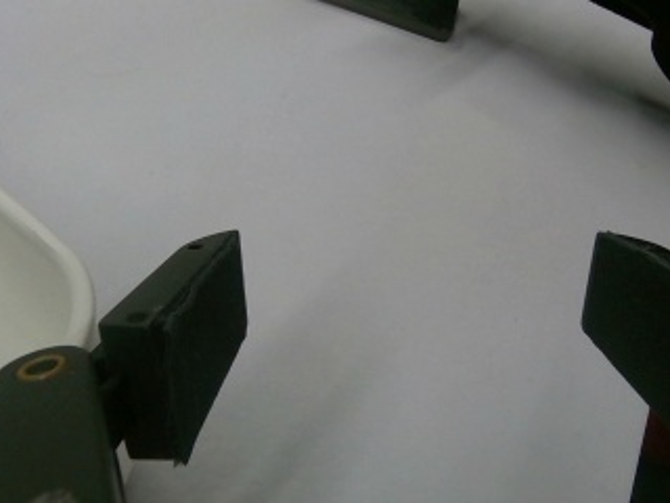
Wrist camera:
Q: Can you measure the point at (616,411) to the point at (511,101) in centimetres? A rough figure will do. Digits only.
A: 23
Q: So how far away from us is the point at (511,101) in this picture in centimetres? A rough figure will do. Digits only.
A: 33
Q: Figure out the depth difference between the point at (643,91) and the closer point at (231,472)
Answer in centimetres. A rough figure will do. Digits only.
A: 22
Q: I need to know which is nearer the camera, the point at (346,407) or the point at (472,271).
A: point at (346,407)
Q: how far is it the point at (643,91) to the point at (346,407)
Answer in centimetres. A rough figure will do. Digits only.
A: 39
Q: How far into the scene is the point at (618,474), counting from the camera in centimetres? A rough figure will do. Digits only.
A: 17
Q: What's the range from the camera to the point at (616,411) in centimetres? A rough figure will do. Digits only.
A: 19
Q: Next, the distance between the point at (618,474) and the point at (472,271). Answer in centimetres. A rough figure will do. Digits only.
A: 10
